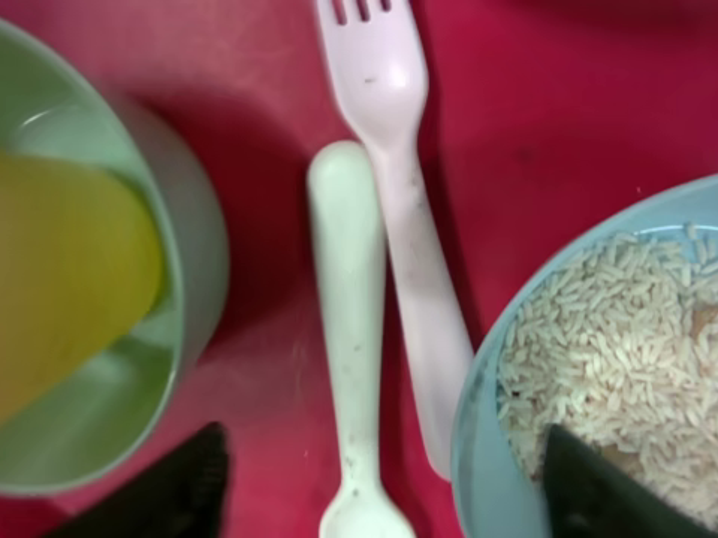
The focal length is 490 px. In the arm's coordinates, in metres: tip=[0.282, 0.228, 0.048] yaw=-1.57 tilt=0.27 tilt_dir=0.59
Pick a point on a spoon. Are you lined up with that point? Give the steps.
Spoon: at (364, 514)
Spot straight below the gripper: (409, 354)
Error right in the picture: about -0.014 m
Error up in the picture: about -0.055 m
Picture right, in the arm's axes = (cos(yaw), sin(yaw)) = (cos(-1.57), sin(-1.57)) = (0.001, -1.000)
Picture up, in the arm's axes = (-sin(yaw), cos(yaw)) = (1.000, 0.001)
Move = error right * picture right + error up * picture up = -0.014 * (0.001, -1.000) + (-0.055) * (1.000, 0.001) = (-0.055, 0.014) m
Target = tip + move = (0.282, 0.228) + (-0.055, 0.014) = (0.227, 0.242) m
Distance to move = sqrt((-0.055)^2 + 0.014^2) = 0.057 m
Lined up (within 0.02 m)? 0.057 >= 0.02, so no
